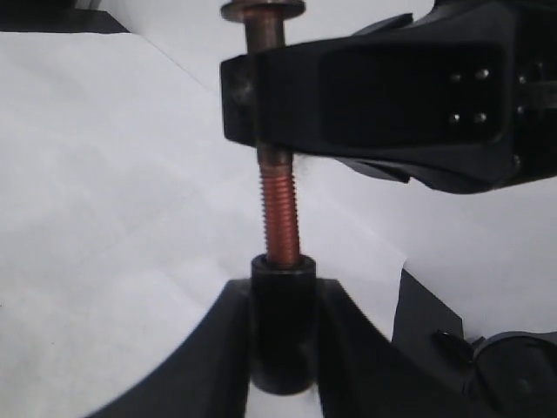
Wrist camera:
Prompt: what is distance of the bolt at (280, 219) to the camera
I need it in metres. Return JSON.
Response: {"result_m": 0.106}

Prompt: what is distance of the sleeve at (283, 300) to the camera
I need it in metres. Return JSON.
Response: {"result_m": 0.104}

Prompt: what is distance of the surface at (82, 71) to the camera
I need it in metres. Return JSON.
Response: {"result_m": 0.518}

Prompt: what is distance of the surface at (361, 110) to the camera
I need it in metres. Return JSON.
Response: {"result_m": 0.094}

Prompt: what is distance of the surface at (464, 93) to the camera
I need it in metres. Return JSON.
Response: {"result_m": 0.101}

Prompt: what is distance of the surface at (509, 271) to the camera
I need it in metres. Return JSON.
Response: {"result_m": 0.573}

